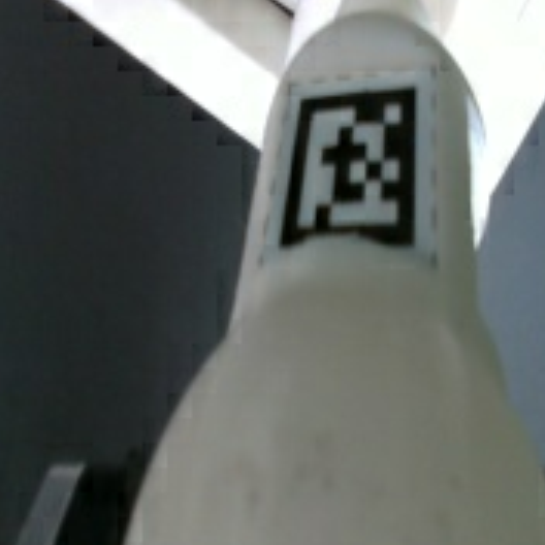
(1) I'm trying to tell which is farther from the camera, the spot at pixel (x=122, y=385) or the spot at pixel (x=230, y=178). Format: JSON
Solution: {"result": "spot at pixel (x=122, y=385)"}
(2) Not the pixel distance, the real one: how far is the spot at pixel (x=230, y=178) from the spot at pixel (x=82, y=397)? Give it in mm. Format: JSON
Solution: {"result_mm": 150}
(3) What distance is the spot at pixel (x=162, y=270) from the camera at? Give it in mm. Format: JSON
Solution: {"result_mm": 268}
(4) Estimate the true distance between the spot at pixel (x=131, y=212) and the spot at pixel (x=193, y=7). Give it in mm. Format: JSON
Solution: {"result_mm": 96}
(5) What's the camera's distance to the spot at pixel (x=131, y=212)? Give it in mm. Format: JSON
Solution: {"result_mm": 253}
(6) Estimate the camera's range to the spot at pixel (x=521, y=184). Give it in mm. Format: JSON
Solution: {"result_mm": 221}
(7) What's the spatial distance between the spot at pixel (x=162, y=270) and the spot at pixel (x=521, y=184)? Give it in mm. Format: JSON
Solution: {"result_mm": 182}
